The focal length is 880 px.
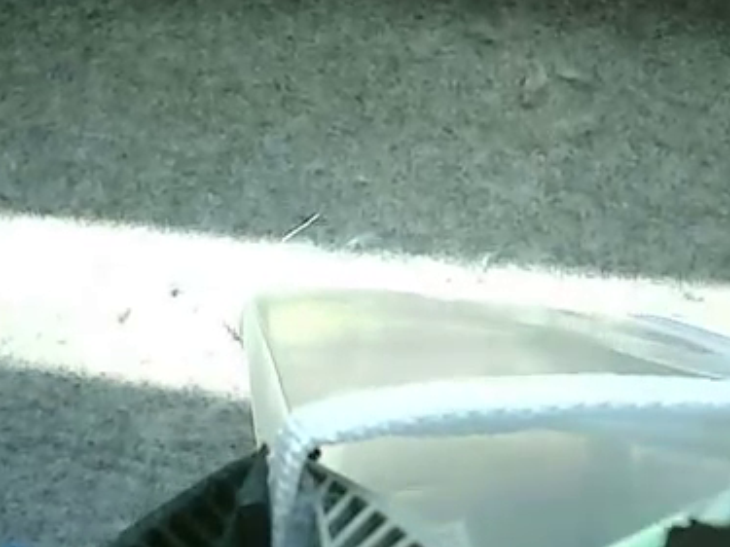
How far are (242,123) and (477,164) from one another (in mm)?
89

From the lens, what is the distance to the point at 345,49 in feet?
1.132

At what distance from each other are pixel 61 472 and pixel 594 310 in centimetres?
19.3

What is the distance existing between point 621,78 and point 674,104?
0.073 feet

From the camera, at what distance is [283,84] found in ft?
1.103

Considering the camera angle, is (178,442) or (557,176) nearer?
(178,442)

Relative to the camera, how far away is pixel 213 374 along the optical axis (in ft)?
0.963

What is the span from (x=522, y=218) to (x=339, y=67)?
9.0 centimetres

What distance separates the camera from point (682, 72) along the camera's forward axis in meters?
0.362

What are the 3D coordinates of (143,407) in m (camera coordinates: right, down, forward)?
(-0.074, 0.045, 0.286)

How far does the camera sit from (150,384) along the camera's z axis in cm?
28.9

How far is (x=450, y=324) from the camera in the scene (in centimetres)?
30.2

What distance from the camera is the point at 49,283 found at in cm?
29.6

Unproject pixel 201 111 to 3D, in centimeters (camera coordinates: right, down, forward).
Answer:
(-6.0, -5.9, 32.7)

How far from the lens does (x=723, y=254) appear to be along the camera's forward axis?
337mm

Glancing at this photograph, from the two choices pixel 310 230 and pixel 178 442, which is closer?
pixel 178 442

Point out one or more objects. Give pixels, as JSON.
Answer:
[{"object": "pouch", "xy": [551, 405]}]
